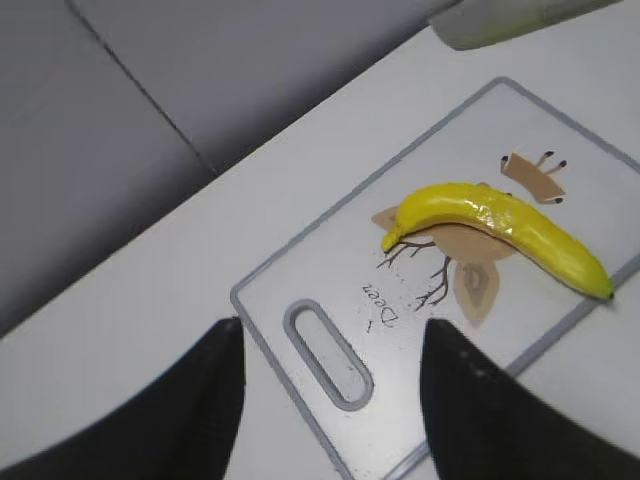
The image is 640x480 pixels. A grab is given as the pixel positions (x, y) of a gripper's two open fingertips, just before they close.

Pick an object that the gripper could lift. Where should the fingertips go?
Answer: [[482, 255], [509, 189]]

